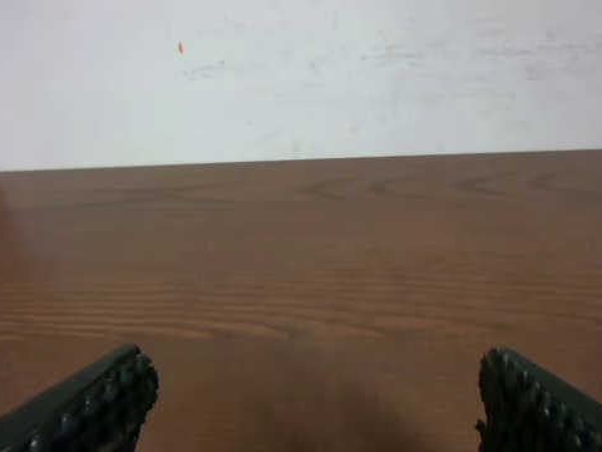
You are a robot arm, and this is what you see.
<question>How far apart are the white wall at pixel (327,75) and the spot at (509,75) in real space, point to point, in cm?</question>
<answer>24.3 cm</answer>
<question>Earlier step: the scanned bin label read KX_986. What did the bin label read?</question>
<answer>The bin label read KX_986.</answer>
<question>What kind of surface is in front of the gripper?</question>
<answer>A brown wood-grain surface</answer>
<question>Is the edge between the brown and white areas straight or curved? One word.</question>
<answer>Straight</answer>
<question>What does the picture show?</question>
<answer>A bare brown wood-grain surface meets a scuffed white surface with a small red mark, with two dark textured gripper fingers at the bottom corners.</answer>
